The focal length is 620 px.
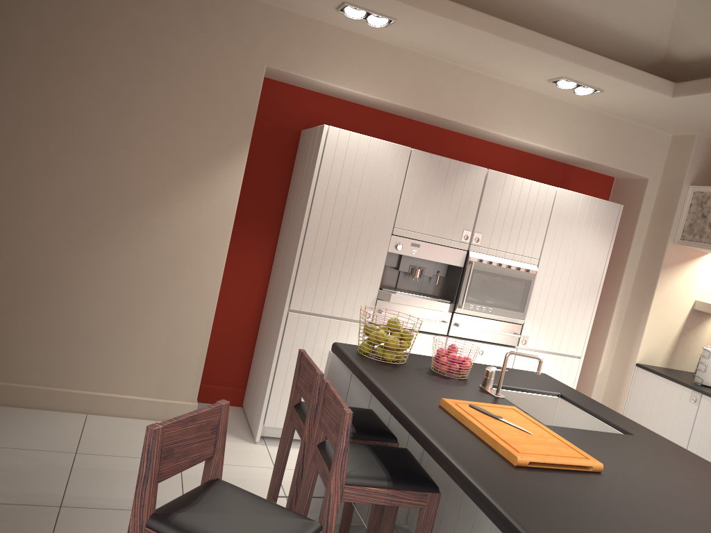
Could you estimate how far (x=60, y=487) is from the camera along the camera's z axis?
323 centimetres

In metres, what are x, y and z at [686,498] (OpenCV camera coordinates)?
(1.15, 0.82, 2.14)

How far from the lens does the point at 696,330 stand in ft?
17.8

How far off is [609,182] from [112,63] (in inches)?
172

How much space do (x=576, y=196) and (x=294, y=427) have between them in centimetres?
299

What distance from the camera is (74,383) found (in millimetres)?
4185

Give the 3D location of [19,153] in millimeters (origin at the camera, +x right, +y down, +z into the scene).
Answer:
(-2115, -692, 3880)

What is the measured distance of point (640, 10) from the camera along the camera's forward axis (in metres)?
3.86

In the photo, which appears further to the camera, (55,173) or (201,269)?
(201,269)

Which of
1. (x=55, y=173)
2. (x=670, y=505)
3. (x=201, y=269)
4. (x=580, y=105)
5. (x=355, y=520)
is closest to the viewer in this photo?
(x=670, y=505)

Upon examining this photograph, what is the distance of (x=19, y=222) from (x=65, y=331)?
2.52 feet

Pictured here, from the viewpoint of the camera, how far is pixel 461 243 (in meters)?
4.57

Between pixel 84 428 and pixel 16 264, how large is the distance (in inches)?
45.2

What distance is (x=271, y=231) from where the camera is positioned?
4.87 meters

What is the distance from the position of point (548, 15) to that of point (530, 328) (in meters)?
2.30

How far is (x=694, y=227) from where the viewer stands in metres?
5.06

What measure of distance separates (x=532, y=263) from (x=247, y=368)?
2.41 m

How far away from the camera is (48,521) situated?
292 centimetres

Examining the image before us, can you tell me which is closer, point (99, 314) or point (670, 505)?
point (670, 505)

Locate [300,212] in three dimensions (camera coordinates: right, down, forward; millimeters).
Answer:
(-388, -358, 4331)

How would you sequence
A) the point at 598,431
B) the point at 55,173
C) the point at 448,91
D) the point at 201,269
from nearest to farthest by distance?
the point at 598,431, the point at 55,173, the point at 201,269, the point at 448,91

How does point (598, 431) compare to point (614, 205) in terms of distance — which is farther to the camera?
point (614, 205)

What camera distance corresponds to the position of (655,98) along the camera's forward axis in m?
4.39
